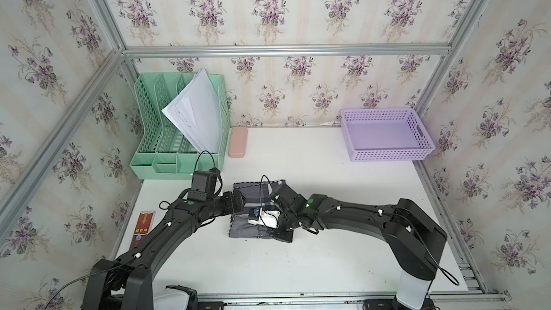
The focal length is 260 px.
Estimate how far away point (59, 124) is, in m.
0.69
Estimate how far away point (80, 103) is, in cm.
74.5
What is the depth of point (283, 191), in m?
0.69
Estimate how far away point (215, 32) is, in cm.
94.2
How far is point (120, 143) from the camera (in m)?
0.97
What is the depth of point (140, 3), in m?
0.86
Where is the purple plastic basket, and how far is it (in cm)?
(395, 133), 119.8 cm
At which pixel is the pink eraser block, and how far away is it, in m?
(238, 140), 1.191 m
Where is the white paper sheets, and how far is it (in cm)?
(196, 110), 96.6 cm
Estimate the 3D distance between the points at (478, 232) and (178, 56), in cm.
123.2
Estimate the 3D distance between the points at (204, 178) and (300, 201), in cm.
25.7
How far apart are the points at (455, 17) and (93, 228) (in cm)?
138.7
